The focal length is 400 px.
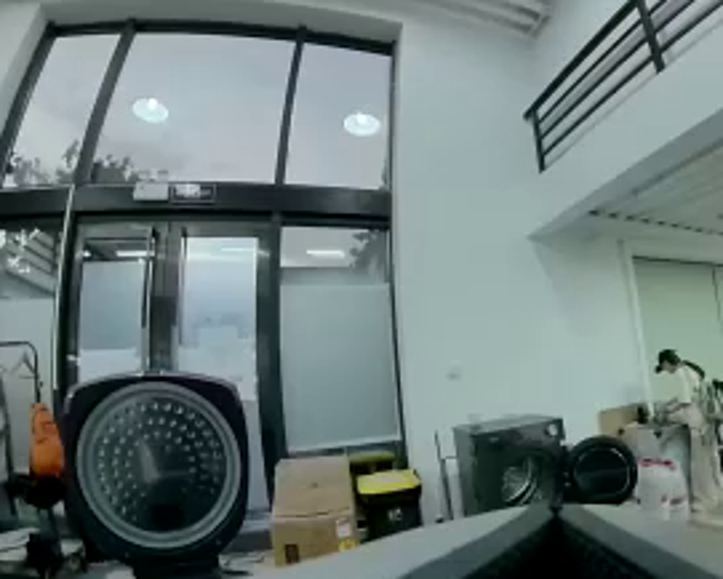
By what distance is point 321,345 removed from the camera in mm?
3241

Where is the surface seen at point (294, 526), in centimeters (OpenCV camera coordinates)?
(-44.2, 125.7, 213.2)

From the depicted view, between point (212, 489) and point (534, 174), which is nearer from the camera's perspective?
point (212, 489)

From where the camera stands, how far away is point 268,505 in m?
2.947

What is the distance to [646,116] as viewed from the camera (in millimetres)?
1875

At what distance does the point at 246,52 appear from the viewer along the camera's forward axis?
12.227 ft

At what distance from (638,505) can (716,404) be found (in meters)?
1.015

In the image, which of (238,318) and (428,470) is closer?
(428,470)

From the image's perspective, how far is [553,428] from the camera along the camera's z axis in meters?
2.134

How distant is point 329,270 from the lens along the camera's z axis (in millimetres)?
3389

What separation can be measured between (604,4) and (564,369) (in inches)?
125.59

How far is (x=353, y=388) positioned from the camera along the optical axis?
3190 mm

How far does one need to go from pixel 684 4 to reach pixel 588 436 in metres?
3.427

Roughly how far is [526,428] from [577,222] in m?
2.176

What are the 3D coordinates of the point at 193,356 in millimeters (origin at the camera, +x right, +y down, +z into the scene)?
(-1243, 463, 3126)

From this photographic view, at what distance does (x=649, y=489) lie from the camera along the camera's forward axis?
2000 millimetres
